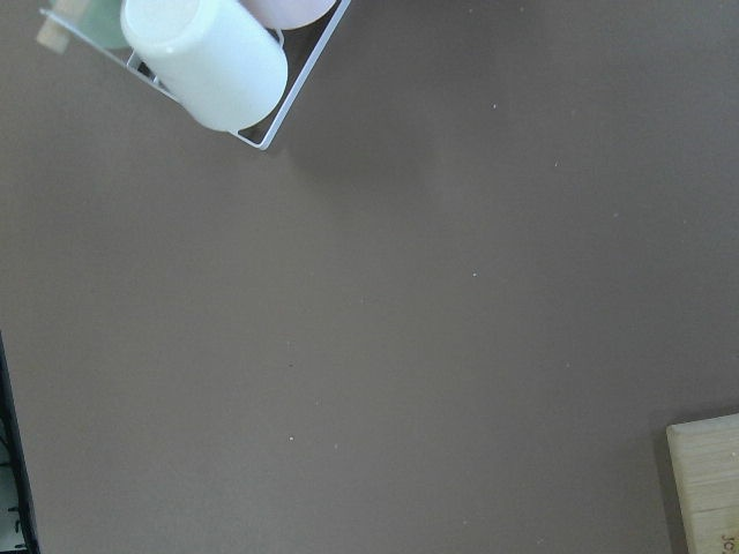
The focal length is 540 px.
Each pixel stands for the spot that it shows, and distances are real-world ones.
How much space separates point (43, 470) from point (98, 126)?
12.03 inches

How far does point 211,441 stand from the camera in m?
0.46

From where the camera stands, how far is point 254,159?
44.4cm

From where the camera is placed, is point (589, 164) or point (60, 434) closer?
point (589, 164)

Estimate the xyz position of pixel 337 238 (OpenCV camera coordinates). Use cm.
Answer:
(-2.6, -3.4, 43.9)

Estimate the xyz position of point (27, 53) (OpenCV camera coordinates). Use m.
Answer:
(-0.296, -0.196, 0.461)

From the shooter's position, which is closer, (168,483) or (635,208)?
(635,208)

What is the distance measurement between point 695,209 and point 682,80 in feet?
0.33

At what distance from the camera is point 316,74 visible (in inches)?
17.18

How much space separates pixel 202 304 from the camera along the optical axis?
1.486 ft

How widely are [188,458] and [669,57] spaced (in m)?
0.51

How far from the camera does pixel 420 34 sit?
1.402ft

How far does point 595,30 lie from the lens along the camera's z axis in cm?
41.4

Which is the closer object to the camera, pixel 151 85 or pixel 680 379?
pixel 680 379

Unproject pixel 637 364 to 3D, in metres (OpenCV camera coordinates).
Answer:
(0.210, 0.066, 0.420)

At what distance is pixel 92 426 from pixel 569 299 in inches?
16.39

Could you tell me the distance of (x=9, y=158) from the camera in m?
0.47

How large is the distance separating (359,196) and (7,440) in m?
0.38

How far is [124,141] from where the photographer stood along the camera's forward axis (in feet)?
1.49

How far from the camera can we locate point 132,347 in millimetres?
461

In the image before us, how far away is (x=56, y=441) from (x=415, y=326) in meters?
0.33
